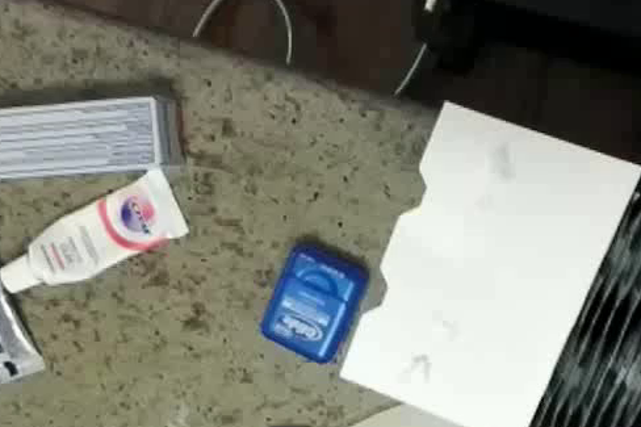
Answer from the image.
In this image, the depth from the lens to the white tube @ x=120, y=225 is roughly 49.0 cm.
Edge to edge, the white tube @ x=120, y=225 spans 3.3 cm.
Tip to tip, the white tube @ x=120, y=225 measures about 10.1 cm.
